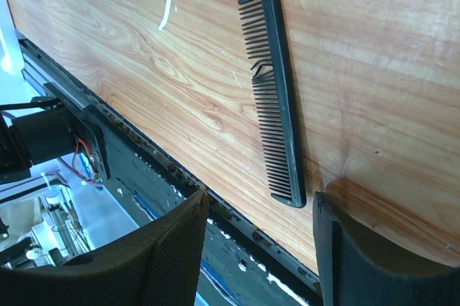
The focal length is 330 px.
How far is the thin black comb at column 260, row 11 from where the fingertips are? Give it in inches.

Around 3.1 in

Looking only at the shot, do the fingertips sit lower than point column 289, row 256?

No

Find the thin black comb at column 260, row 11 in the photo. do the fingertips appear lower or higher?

Lower

